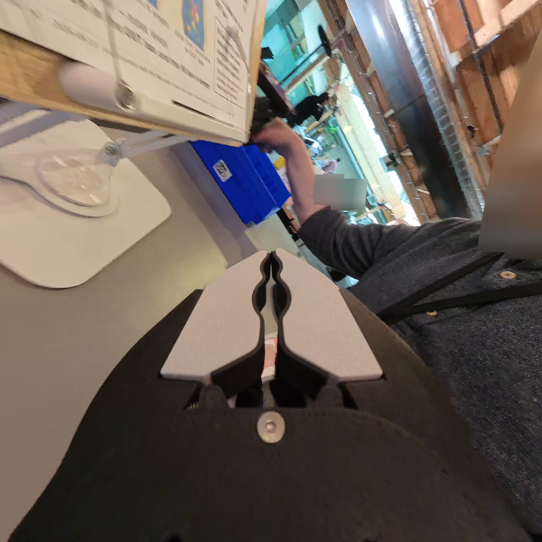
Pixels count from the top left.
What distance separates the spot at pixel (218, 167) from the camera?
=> Around 54.5 centimetres.
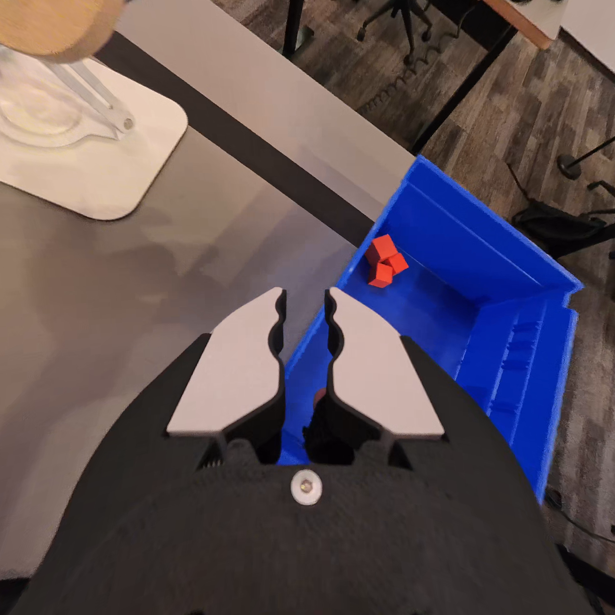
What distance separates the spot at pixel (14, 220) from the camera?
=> Around 23.3 centimetres.
